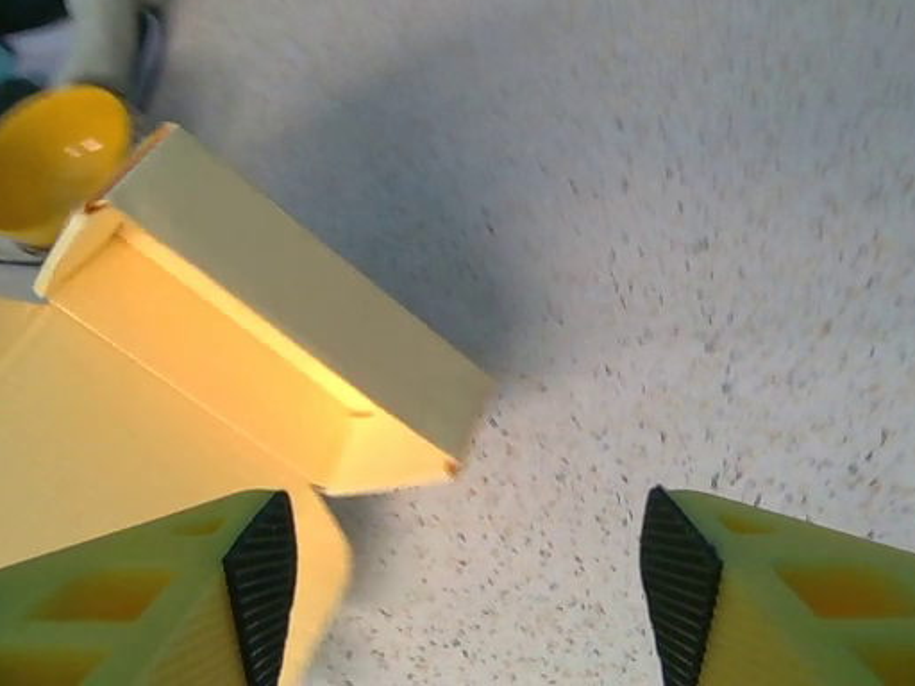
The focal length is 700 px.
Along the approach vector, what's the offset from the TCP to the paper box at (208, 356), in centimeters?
16.8 cm from the fingertips.

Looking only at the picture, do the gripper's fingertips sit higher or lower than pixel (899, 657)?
The gripper's fingertips are higher in the picture.

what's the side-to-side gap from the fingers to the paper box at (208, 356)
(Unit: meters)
0.103 m left, approximately.

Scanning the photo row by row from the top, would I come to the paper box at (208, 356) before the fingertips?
Yes.

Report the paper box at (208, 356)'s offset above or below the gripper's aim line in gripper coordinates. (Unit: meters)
Go 0.086 m down.

